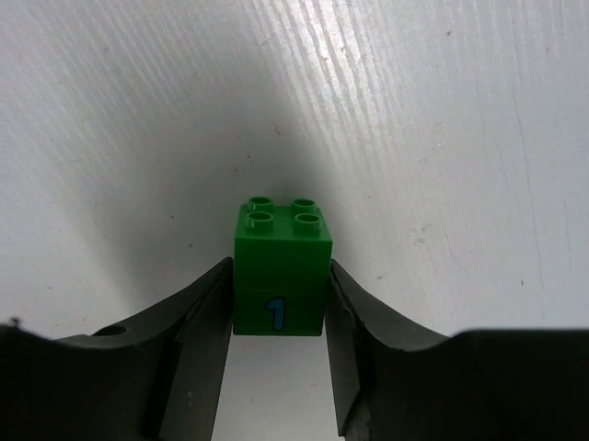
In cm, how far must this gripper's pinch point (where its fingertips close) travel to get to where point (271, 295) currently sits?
2.8

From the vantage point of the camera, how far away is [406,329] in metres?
0.078

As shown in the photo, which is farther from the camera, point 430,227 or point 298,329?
point 430,227

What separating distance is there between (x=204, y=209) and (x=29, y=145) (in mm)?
65

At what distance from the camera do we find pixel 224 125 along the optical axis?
0.130m

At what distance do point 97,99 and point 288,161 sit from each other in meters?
0.070

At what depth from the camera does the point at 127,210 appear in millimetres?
139

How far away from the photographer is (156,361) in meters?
0.062

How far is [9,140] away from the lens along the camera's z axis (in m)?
0.125

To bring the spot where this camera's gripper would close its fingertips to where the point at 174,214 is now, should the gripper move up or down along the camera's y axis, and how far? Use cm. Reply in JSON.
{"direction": "up", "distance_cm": 2.1}

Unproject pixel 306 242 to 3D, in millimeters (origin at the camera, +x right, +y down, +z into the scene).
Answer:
(4, 5, 115)

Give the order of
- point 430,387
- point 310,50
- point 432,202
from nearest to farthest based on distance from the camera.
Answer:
point 430,387 < point 310,50 < point 432,202

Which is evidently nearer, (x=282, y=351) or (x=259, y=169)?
(x=259, y=169)

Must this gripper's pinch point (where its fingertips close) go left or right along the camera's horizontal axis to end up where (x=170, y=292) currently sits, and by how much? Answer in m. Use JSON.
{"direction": "left", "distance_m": 0.047}

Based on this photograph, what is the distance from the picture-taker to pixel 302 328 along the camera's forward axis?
0.129 m

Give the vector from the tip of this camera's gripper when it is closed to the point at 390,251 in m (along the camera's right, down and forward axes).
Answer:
(0.048, -0.006, 0.006)

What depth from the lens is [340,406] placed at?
88 mm

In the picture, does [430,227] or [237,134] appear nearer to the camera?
[237,134]

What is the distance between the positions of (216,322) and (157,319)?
26mm

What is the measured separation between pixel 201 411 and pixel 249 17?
118 millimetres

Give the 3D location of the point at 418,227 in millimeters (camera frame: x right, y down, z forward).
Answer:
(52, 1, 152)

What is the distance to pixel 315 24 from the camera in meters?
0.119

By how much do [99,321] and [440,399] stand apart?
0.520ft

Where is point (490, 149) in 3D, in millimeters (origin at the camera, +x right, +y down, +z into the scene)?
(77, -30, 141)

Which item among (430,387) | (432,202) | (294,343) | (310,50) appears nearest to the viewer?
(430,387)

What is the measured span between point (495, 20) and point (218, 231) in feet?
0.413

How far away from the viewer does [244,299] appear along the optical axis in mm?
123
